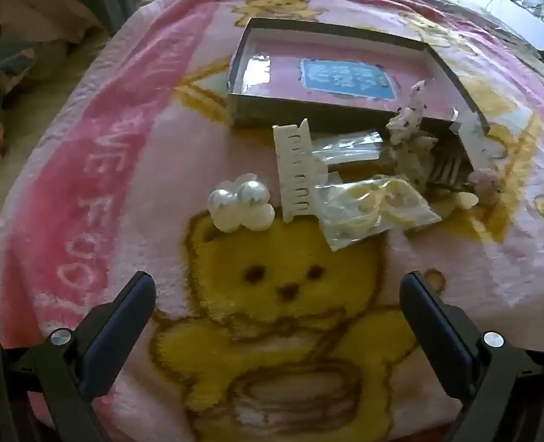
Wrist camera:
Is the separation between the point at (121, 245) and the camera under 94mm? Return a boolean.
False
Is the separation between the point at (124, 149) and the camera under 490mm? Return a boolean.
True
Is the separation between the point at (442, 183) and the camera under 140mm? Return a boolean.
False
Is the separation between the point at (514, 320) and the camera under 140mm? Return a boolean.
False
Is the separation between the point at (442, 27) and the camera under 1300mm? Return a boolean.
True
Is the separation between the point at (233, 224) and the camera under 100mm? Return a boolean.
False
